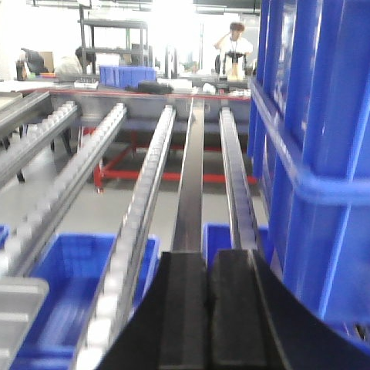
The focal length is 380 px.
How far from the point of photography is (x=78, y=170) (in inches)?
28.70

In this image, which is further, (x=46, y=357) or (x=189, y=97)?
(x=189, y=97)

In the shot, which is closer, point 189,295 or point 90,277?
point 189,295

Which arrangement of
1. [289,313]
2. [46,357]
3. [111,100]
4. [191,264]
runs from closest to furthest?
1. [289,313]
2. [191,264]
3. [46,357]
4. [111,100]

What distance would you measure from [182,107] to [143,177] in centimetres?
44.1

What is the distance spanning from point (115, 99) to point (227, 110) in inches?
14.25

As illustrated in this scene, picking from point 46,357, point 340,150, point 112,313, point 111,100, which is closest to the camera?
point 340,150

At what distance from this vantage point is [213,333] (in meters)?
0.081

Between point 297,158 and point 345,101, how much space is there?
3.23 inches

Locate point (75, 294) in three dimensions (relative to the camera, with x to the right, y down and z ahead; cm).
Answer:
(-31.0, 31.1, 111.8)

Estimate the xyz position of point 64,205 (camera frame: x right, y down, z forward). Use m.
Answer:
(-0.199, 0.035, 0.643)

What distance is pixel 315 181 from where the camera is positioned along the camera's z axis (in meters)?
0.321

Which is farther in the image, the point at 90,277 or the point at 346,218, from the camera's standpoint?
the point at 90,277

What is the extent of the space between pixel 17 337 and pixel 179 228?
0.234 meters

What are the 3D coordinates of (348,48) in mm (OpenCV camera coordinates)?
(121, -102, 276)

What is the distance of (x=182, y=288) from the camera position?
0.096m

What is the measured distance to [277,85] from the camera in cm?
52.9

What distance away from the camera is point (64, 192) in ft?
2.155

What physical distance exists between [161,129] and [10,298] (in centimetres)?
67.9

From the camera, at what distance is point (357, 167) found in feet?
1.045

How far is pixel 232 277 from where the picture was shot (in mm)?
100

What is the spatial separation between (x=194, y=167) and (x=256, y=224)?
0.690ft

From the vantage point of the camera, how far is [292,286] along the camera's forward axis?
39.5cm
